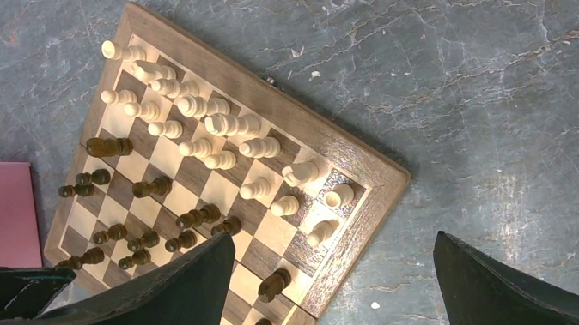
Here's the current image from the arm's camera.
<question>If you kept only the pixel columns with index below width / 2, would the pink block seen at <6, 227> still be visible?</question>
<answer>Yes.</answer>
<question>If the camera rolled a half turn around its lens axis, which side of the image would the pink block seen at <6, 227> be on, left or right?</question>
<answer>Right.</answer>
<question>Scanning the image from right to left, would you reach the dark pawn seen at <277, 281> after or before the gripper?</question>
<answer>After.</answer>
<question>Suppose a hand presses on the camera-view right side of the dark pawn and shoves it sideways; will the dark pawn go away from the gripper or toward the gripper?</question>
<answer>Away from the gripper.</answer>
